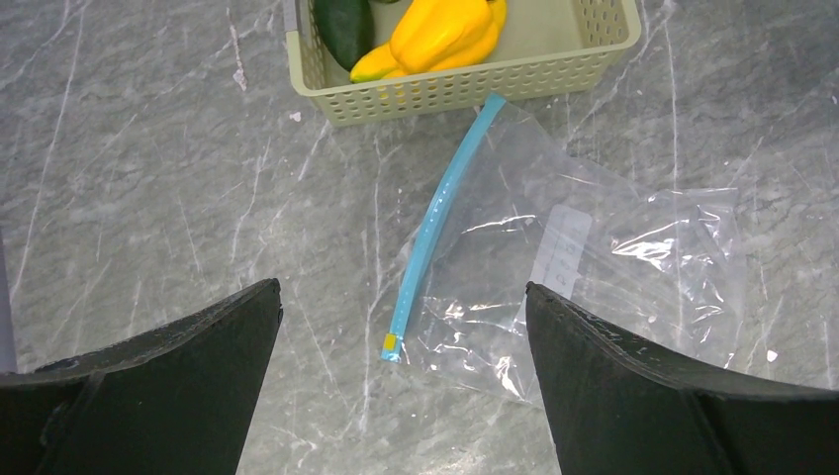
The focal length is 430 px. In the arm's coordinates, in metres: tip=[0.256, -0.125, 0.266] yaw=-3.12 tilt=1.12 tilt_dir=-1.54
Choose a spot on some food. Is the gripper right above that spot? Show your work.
Food: at (444, 39)
Going straight down, the gripper lands at: (417, 321)
Gap right in the image: about 0.022 m
Gap up in the image: about 0.222 m
Image right, in the arm's axes = (cos(yaw), sin(yaw)) = (cos(-3.12), sin(-3.12)) = (-1.000, -0.022)
Image up, in the arm's axes = (-sin(yaw), cos(yaw)) = (0.022, -1.000)
Move = gap right * image right + gap up * image up = 0.022 * (-1.000, -0.022) + 0.222 * (0.022, -1.000) = (-0.017, -0.222) m
Goal = tip + move = (0.256, -0.125) + (-0.017, -0.222) = (0.239, -0.347) m
Length of the move = sqrt((-0.017)^2 + (-0.222)^2) = 0.223 m
Lined up (within 0.02 m)? 0.223 >= 0.02, so no
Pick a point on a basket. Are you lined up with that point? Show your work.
Basket: at (551, 56)
Going straight down, the gripper lands at: (417, 321)
Gap right in the image: about 0.112 m
Gap up in the image: about 0.213 m
Image right, in the arm's axes = (cos(yaw), sin(yaw)) = (cos(-3.12), sin(-3.12)) = (-1.000, -0.022)
Image up, in the arm's axes = (-sin(yaw), cos(yaw)) = (0.022, -1.000)
Move = gap right * image right + gap up * image up = 0.112 * (-1.000, -0.022) + 0.213 * (0.022, -1.000) = (-0.107, -0.215) m
Goal = tip + move = (0.256, -0.125) + (-0.107, -0.215) = (0.149, -0.340) m
Length of the move = sqrt((-0.107)^2 + (-0.215)^2) = 0.240 m
Lined up (within 0.02 m)? 0.240 >= 0.02, so no
